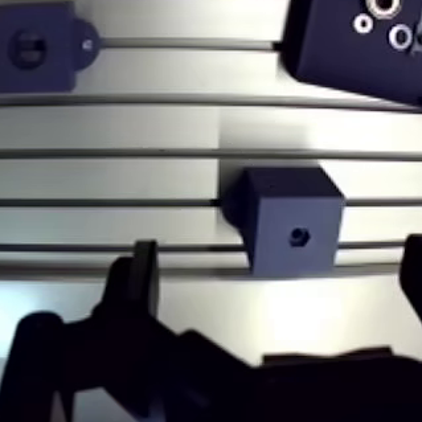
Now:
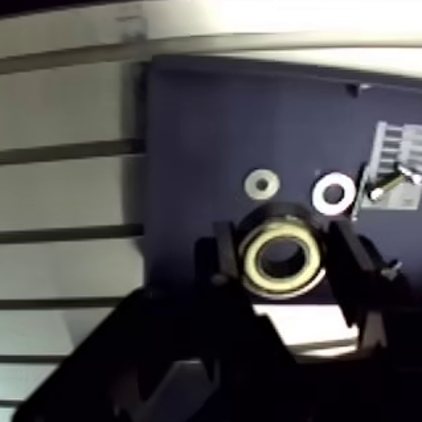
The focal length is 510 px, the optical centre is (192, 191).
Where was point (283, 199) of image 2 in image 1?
[374, 34]
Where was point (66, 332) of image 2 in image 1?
[217, 125]
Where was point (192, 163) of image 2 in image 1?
[327, 5]
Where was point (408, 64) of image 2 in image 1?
out of view
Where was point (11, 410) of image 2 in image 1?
[143, 209]
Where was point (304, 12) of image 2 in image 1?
out of view
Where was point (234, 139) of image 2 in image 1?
out of view
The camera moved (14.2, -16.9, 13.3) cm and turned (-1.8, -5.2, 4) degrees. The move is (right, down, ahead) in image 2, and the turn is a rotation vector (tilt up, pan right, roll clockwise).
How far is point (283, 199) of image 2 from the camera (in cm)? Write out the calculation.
Same point in image 1: (374, 34)
Lens distortion: too large to triangulate
Depth by eye: about 26.8 cm
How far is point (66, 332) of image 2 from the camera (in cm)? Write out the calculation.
Same point in image 1: (217, 125)
Lens distortion: too large to triangulate
Depth by eye: about 31.6 cm
